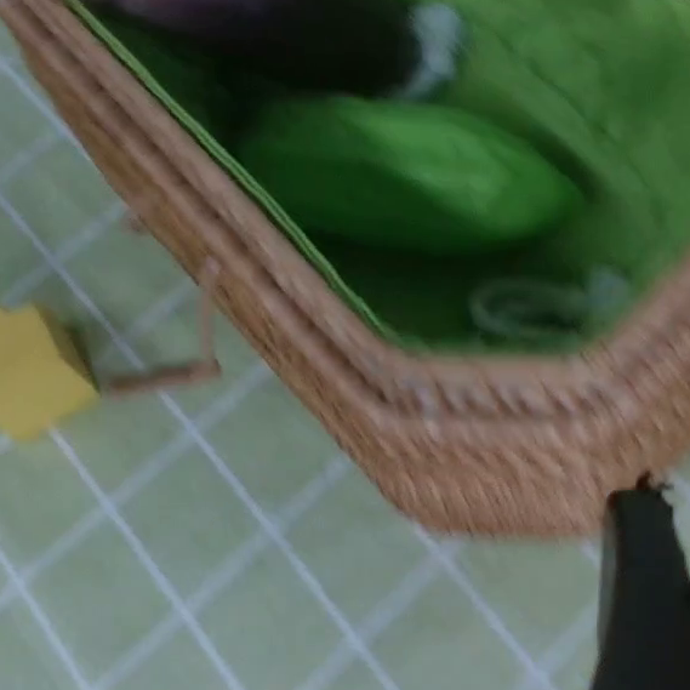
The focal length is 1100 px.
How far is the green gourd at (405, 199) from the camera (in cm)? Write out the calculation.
Actual size ≈ 5.5 cm
Endpoints: (399, 253), (418, 105)
Size in pixels = √((418 − 399)² + (253 − 105)²) = 149 px
Distance from the camera = focal length × actual size / size in pixels = 1100 × 5.5 / 149 = 40.6 cm
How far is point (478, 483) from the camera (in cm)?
31.8
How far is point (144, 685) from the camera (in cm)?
37.8
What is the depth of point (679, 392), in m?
0.304
